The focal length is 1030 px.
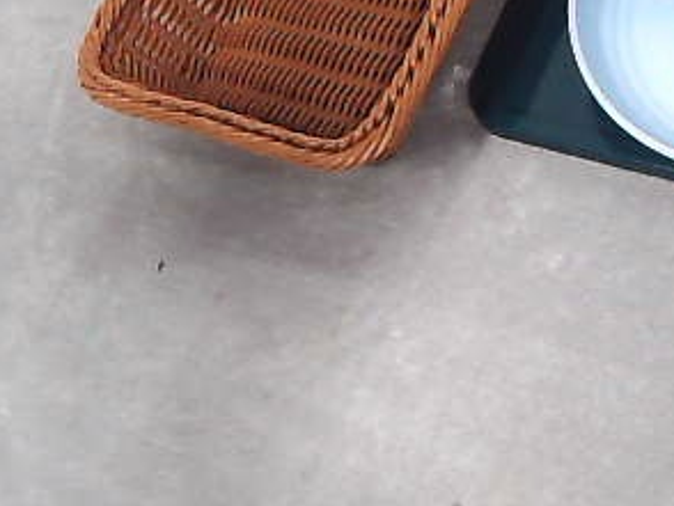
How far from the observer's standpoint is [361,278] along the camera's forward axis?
509 mm

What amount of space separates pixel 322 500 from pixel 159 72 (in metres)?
0.254

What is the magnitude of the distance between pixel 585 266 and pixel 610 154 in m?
0.056

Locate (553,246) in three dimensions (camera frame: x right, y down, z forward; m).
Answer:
(0.100, -0.004, 0.474)

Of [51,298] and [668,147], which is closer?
[668,147]

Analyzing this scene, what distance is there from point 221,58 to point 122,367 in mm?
180

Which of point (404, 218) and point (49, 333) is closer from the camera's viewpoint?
point (404, 218)

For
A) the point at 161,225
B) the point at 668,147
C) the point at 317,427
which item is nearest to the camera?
the point at 668,147

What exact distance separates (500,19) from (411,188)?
0.327 feet

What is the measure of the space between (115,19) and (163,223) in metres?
0.106

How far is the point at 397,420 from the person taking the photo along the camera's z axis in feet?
1.535

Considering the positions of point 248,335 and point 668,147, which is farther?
point 248,335

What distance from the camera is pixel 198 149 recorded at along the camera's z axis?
58.5 cm

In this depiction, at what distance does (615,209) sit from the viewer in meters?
0.469

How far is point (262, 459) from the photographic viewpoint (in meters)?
0.488

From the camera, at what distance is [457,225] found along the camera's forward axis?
499mm

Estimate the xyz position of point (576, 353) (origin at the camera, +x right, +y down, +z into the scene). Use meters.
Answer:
(0.105, 0.044, 0.447)

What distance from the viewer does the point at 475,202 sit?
501 millimetres

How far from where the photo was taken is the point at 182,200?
574 millimetres

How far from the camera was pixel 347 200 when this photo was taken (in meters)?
0.531

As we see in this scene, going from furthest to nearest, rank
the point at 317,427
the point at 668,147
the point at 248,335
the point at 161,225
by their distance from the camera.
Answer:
the point at 161,225
the point at 248,335
the point at 317,427
the point at 668,147

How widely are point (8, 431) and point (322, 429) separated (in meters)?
0.181

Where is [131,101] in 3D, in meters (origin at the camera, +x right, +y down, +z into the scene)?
(-0.100, -0.073, 0.530)
